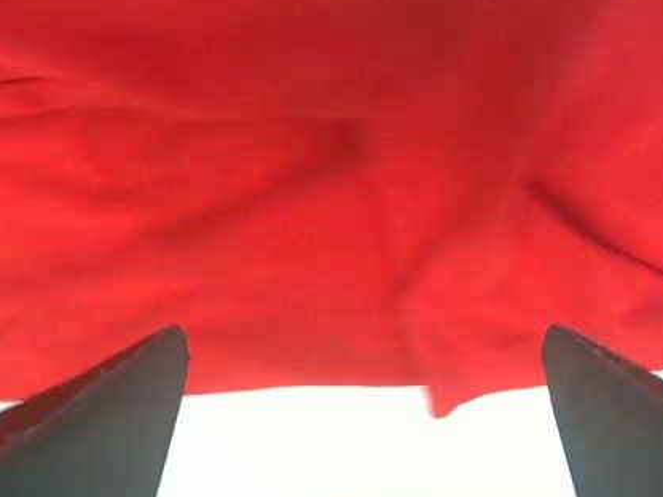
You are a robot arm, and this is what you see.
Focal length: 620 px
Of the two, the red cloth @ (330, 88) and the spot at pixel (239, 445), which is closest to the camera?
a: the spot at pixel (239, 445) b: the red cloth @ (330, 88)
b
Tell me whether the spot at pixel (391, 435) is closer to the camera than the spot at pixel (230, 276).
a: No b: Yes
a
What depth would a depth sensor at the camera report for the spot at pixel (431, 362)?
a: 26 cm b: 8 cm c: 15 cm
a
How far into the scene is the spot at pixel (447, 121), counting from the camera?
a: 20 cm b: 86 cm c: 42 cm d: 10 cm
a
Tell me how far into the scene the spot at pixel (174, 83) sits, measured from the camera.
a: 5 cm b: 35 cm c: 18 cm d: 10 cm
c
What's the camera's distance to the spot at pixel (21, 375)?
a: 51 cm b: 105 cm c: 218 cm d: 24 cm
d
